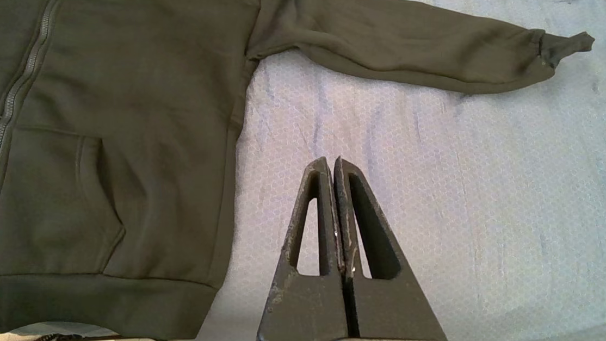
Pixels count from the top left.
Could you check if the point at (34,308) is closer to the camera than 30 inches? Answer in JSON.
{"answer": true}
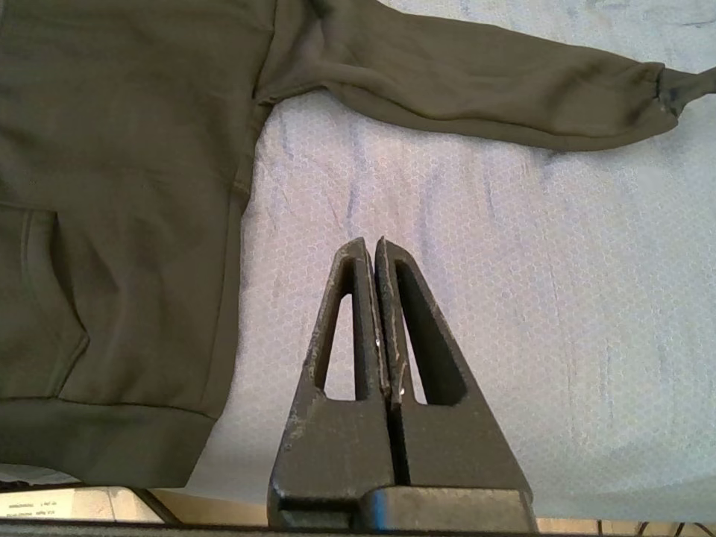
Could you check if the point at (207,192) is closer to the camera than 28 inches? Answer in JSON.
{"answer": true}
